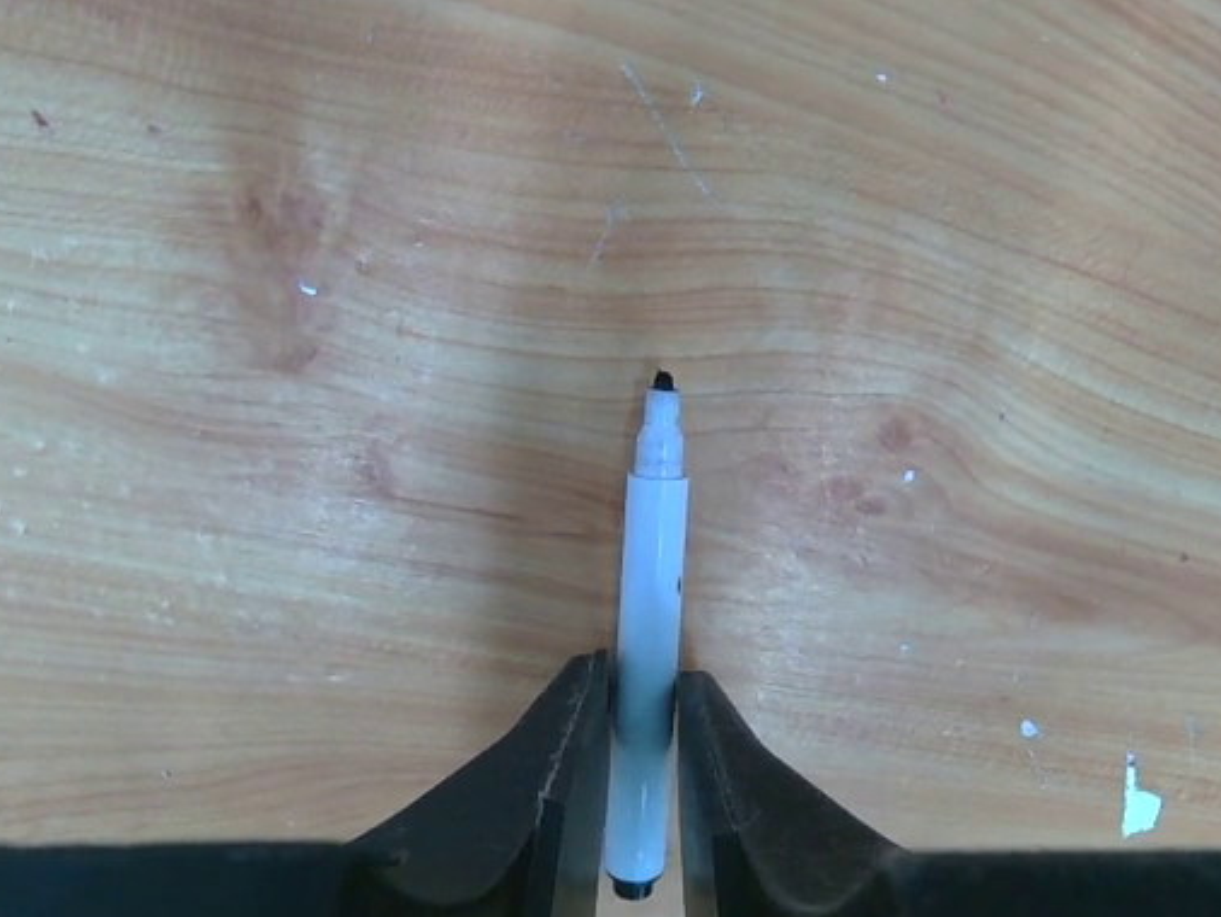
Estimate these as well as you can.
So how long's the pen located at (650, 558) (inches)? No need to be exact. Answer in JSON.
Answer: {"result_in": 3}
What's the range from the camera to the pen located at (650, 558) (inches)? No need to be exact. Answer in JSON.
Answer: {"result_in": 6}
